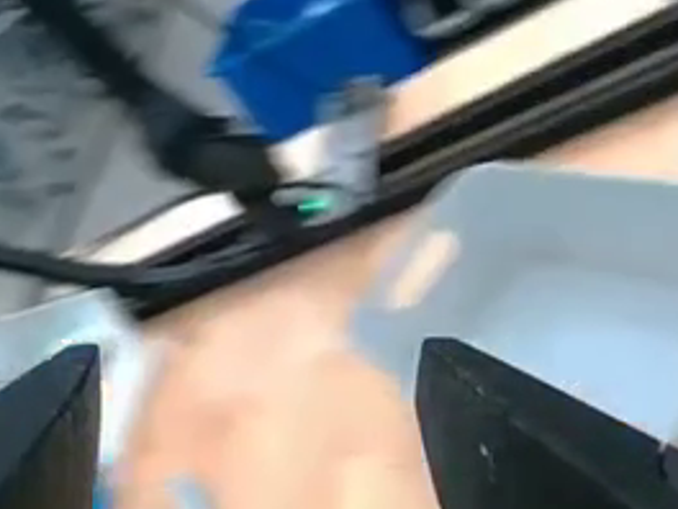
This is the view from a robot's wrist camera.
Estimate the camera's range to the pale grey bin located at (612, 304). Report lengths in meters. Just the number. 0.487
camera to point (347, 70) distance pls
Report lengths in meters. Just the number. 2.325
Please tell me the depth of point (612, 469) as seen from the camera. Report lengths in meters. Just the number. 0.075
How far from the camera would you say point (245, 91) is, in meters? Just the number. 2.362
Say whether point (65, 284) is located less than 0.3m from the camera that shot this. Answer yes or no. No.
